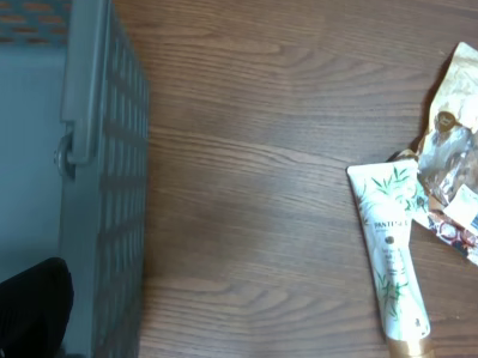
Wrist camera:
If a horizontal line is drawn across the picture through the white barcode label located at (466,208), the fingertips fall below it.
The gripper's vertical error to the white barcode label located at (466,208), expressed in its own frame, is 185 mm down.
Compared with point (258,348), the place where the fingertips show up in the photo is higher.
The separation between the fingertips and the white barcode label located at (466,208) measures 406 mm.
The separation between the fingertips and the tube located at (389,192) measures 361 mm.
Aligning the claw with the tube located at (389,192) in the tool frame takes 133 mm right and 166 mm down.
